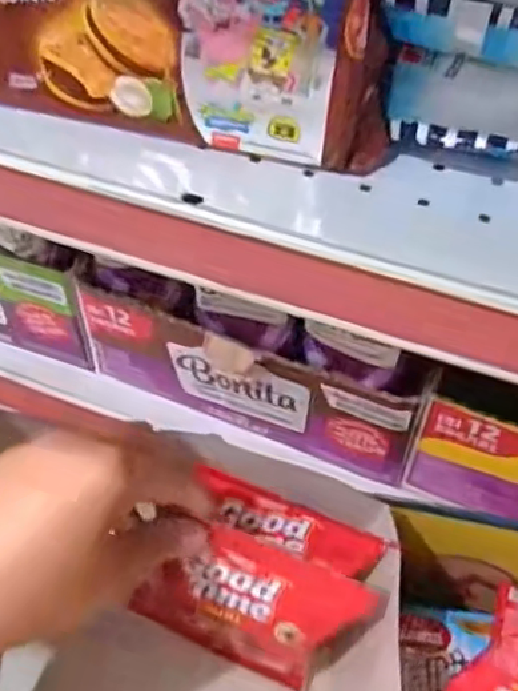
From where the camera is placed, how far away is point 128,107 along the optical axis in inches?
13.34

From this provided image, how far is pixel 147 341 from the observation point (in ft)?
1.468

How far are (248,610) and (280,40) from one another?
0.237m

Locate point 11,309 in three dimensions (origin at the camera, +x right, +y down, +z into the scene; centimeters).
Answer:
(-16.1, -2.3, 48.5)

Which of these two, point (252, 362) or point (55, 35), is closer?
point (55, 35)

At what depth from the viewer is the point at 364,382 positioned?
0.391m

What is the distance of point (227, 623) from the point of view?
34.1cm

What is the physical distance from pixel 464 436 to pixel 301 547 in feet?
0.344

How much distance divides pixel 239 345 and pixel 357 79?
6.07 inches

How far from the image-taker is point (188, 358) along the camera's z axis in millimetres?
450

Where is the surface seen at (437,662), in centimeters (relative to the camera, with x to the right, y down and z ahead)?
(8.6, 15.4, 36.7)

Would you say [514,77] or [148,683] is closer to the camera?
[514,77]

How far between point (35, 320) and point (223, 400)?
13.4 cm

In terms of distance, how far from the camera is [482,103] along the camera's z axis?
1.028 feet

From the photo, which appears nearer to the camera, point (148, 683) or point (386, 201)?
point (386, 201)

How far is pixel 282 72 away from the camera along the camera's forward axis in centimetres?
31.1

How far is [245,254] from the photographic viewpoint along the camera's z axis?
15.32 inches

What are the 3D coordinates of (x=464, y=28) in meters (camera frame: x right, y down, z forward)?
(0.073, -0.114, 0.287)

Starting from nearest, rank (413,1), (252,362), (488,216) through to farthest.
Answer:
(413,1) → (488,216) → (252,362)

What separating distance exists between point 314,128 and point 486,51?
2.73 inches

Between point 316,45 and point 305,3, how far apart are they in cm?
1.6

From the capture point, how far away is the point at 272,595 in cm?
32.5

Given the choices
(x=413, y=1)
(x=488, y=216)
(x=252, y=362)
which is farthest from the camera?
(x=252, y=362)
